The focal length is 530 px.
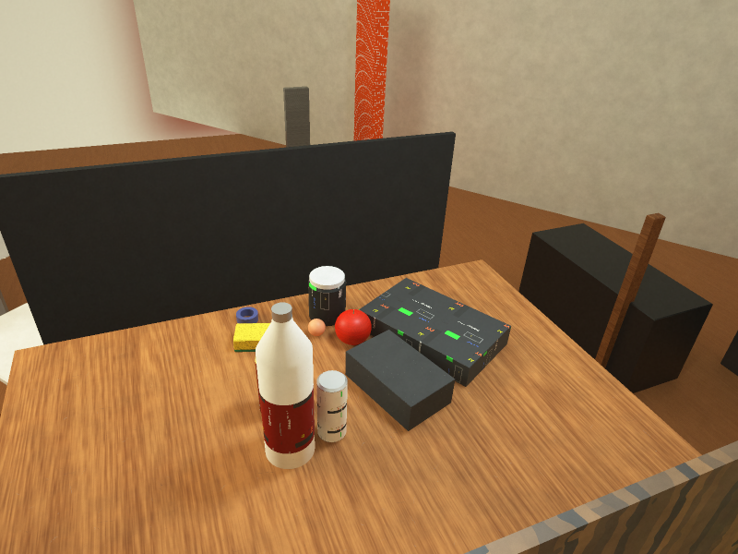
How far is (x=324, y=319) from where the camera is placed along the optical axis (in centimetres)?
123.0

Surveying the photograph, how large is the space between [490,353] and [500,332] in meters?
0.056

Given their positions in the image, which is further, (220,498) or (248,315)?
(248,315)

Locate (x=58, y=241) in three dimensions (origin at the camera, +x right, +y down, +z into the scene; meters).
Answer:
(-0.760, -0.087, 1.292)

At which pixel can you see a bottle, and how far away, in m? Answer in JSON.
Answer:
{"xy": [286, 391], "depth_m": 0.811}

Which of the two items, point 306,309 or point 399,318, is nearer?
point 399,318

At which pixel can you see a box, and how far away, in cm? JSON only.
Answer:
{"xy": [399, 379], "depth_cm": 101.4}

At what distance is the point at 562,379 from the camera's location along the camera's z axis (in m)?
1.125

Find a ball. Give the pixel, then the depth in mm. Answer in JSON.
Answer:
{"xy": [316, 327], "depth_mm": 1191}

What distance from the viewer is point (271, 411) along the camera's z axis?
840 mm

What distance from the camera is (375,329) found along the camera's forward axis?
1206mm

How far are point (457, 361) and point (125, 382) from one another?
67.4cm

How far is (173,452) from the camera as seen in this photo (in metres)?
0.929

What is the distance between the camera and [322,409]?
3.012ft

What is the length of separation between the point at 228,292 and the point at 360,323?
0.565 m

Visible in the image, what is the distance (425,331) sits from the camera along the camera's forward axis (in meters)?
1.159

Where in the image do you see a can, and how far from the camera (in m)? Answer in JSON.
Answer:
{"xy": [331, 405], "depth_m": 0.906}

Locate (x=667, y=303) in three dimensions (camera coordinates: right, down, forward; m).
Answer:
(1.282, 0.113, 2.266)

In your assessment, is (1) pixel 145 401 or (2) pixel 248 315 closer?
(1) pixel 145 401

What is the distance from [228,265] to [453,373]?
74.4cm

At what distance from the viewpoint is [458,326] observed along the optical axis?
3.865 feet
